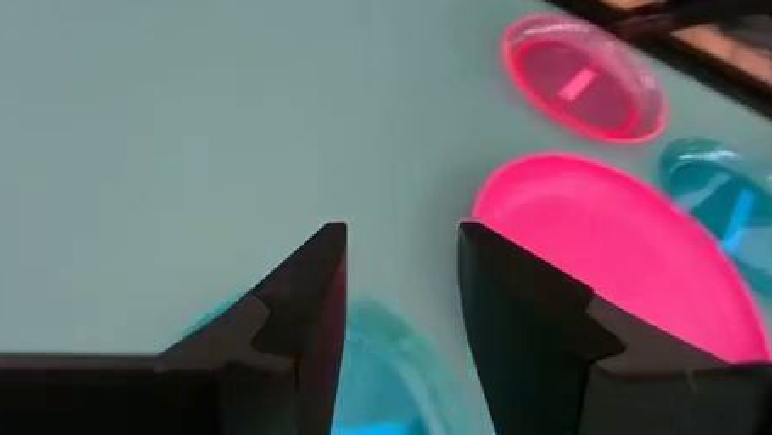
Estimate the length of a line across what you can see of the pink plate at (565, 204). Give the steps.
Real size ≈ 19.1 cm
Opposite edges: (503, 166), (765, 328)
Apparent size = √((765 − 503)² + (328 − 166)²) = 308 px
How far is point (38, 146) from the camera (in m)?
0.314
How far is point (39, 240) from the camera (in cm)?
28.0
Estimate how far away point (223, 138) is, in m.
0.354
